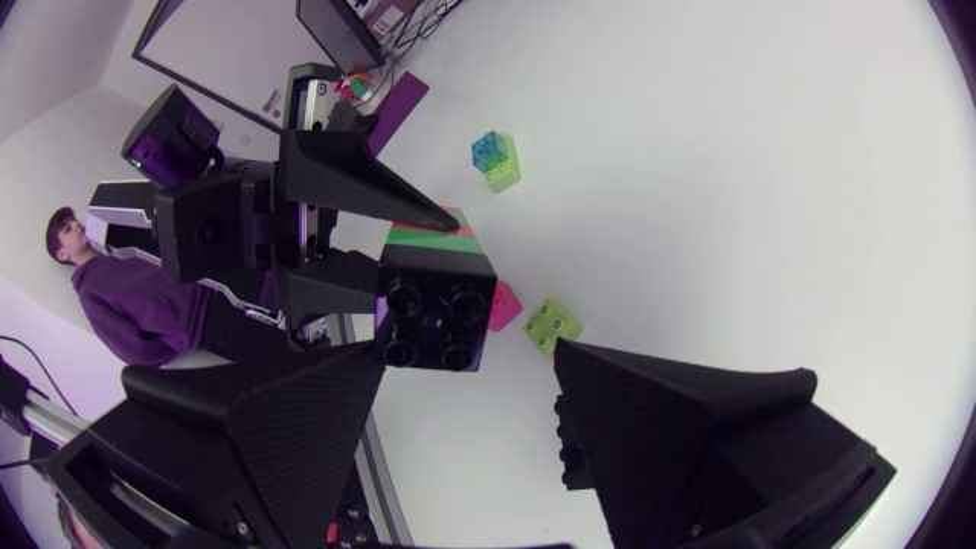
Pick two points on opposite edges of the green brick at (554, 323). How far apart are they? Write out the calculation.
Real span ≈ 3.2 cm
Edge pixels: (535, 344), (567, 311)
Apparent span = √((567 - 535)² + (344 - 311)²) = 46 px
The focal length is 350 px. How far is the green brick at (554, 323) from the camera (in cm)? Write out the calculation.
Distance = focal length · real span / apparent span = 350 · 3.2 / 46 = 24.3 cm
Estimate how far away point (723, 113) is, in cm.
20.7
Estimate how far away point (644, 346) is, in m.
0.203
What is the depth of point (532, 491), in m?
0.211
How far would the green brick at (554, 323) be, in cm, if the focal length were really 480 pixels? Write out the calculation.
Distance = focal length · real span / apparent span = 480 · 3.2 / 46 = 33.4 cm
